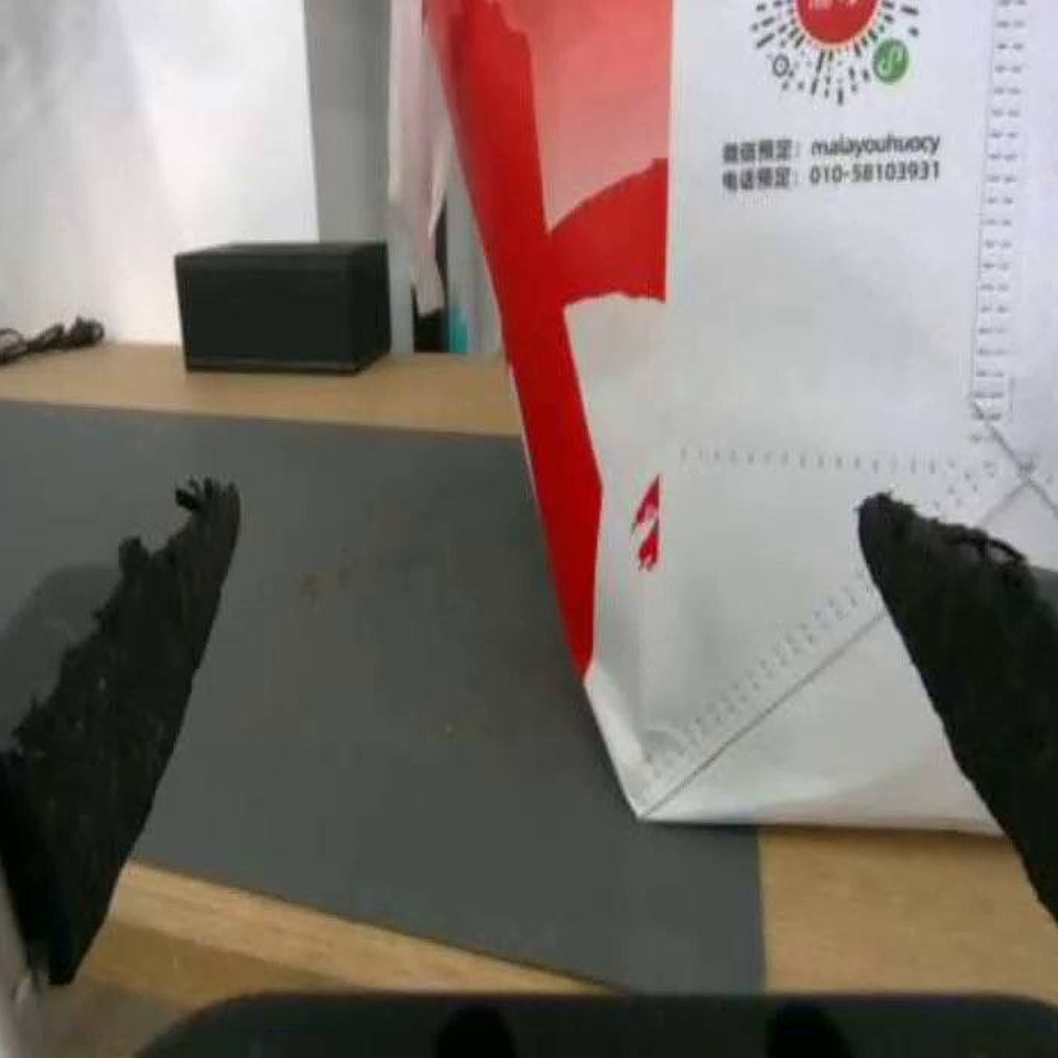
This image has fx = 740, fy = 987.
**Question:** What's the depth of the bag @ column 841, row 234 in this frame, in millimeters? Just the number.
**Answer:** 215

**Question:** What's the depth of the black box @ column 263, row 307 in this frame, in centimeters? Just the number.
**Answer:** 78.8

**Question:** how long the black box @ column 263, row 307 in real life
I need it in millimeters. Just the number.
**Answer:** 227

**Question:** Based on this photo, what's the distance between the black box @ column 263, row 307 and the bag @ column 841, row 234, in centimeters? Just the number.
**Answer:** 67.4

